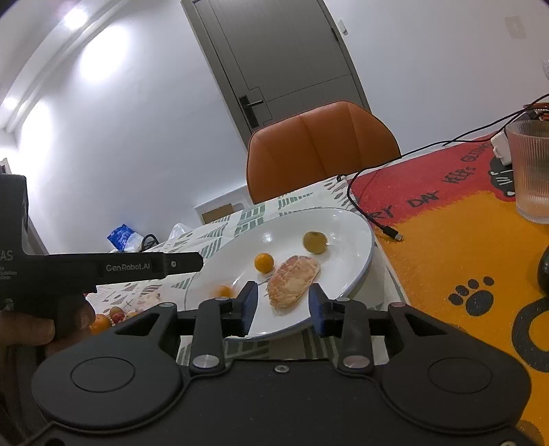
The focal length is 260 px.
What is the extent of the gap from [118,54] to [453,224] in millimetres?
2243

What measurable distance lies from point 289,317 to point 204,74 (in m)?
1.74

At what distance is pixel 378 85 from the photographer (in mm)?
1223

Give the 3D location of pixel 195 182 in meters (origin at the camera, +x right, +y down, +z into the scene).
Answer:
(-0.623, -0.323, 1.762)

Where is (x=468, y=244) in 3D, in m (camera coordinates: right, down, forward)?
(0.190, 0.018, 0.210)

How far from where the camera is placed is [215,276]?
11.77 inches

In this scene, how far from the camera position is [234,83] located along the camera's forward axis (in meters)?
1.48

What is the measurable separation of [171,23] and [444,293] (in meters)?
2.08

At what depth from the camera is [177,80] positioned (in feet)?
4.79

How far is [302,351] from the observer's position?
0.609 feet

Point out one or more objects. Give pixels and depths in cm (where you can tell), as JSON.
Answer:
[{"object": "black cable", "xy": [390, 231]}, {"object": "white plate", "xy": [353, 240], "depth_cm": 24.9}, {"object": "ribbed glass", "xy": [529, 171]}, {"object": "green-yellow round fruit", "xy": [314, 242], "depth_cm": 28.1}, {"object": "blurred small orange", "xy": [223, 292]}]

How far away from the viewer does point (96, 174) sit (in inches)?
67.68

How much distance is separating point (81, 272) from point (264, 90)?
1667 mm

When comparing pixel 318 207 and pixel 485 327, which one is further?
pixel 318 207

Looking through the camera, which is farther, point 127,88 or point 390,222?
point 127,88

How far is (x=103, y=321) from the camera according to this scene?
30.0 cm

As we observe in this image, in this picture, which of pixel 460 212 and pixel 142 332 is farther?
pixel 460 212

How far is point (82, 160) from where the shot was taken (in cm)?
166.0
